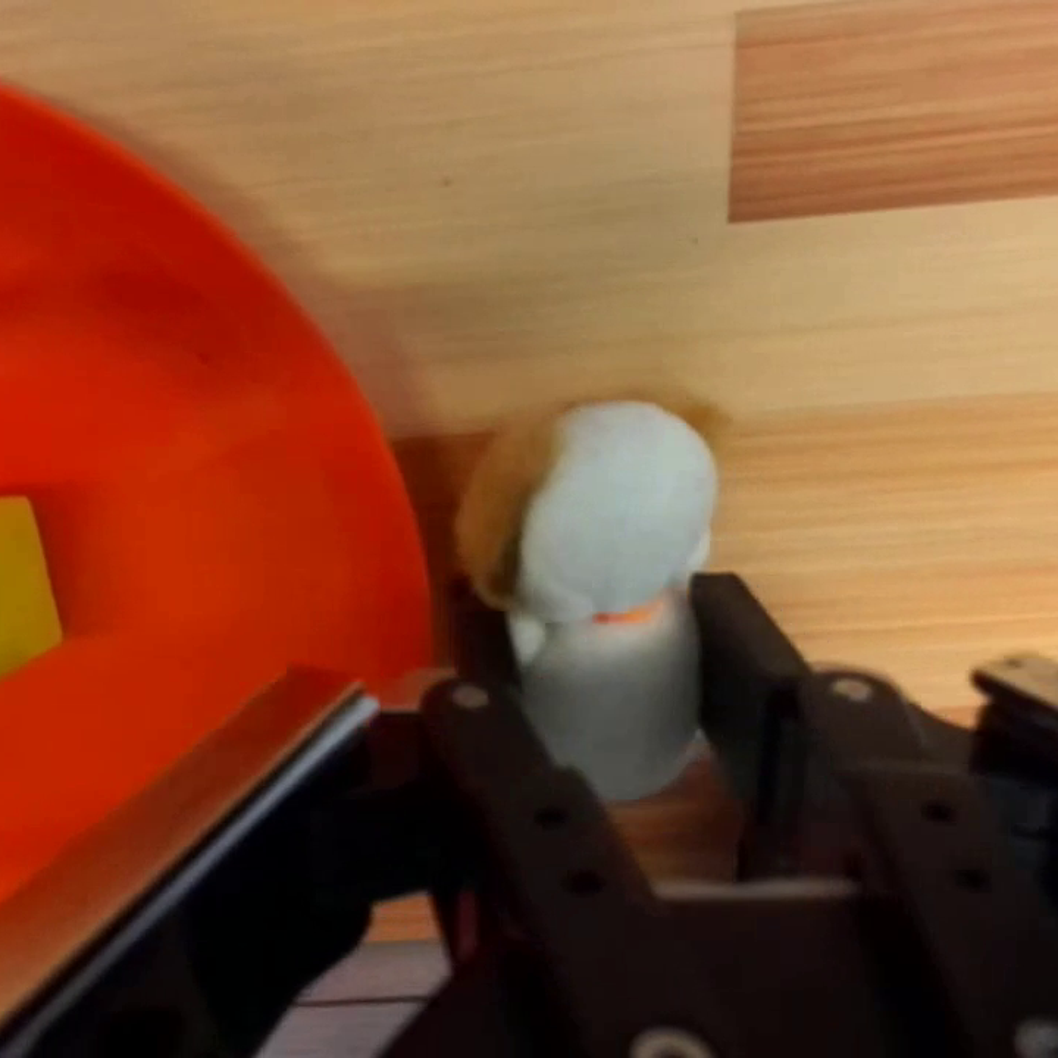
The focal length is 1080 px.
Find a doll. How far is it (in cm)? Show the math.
Location: (587, 501)
Opposite edges: (475, 587), (688, 604)
Size in pixels = √((688 − 475)² + (604 − 587)²) = 214 px
True size ≈ 3.3 cm
Depth = focal length × true size / size in pixels = 1080 × 3.3 / 214 = 16.7 cm
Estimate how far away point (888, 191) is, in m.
0.166
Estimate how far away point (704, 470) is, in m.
0.162
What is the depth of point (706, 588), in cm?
16.4
